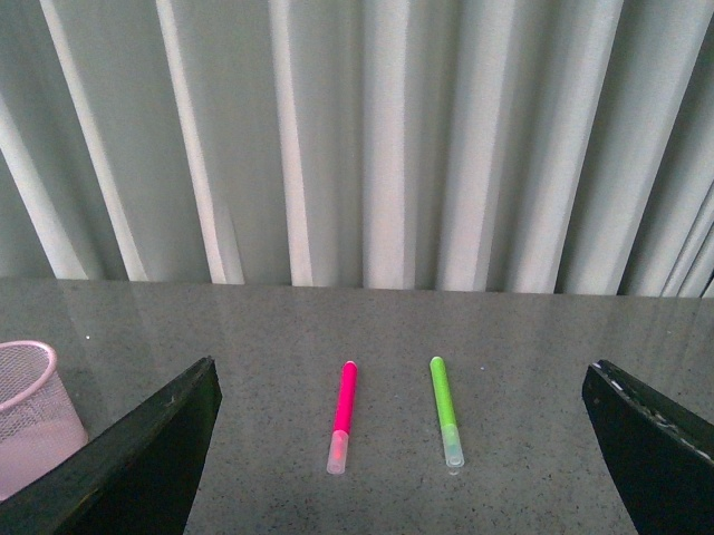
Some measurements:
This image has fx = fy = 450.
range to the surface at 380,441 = 41cm
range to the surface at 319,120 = 57cm
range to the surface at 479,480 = 38cm
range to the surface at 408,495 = 36cm
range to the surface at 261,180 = 63cm
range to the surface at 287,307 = 62cm
